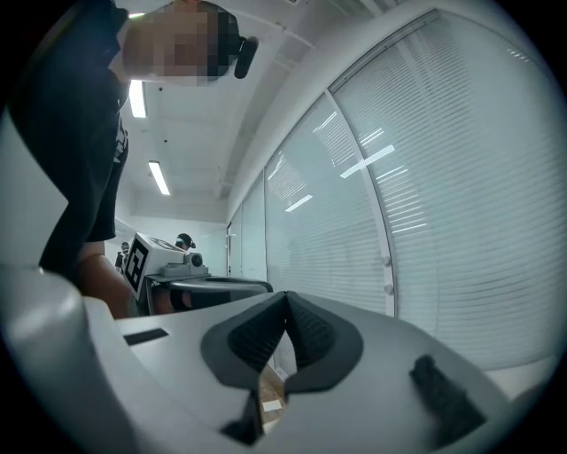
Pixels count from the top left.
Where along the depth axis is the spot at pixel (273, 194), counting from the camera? roughly 132.3 cm
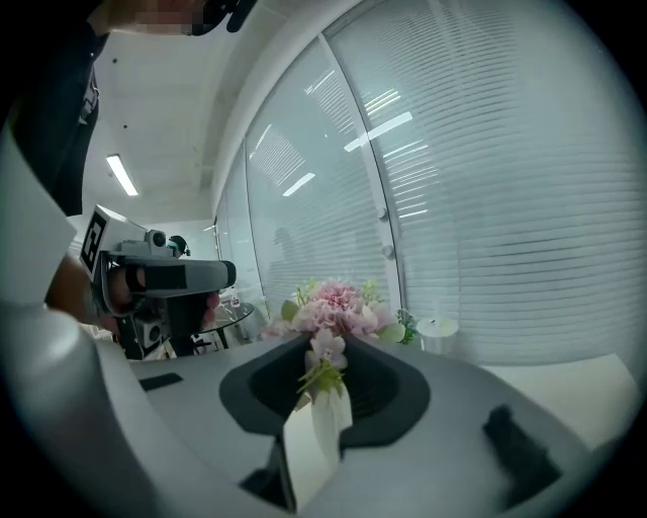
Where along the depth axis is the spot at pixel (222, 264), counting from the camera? roughly 12.0 cm
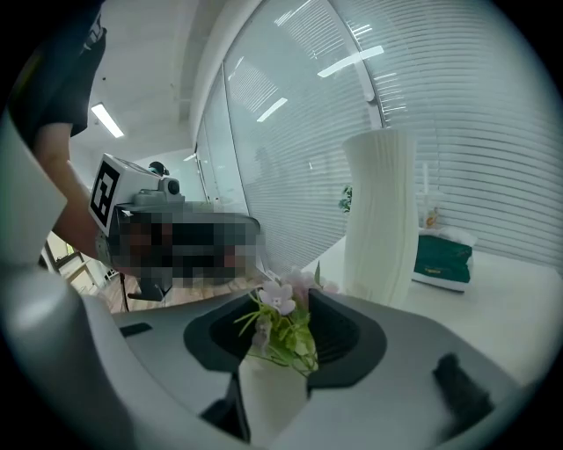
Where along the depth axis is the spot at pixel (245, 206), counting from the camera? roughly 126.6 cm
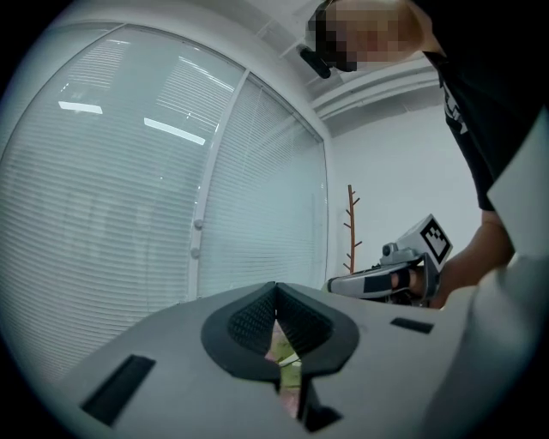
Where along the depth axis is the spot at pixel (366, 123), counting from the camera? roughly 125.3 cm
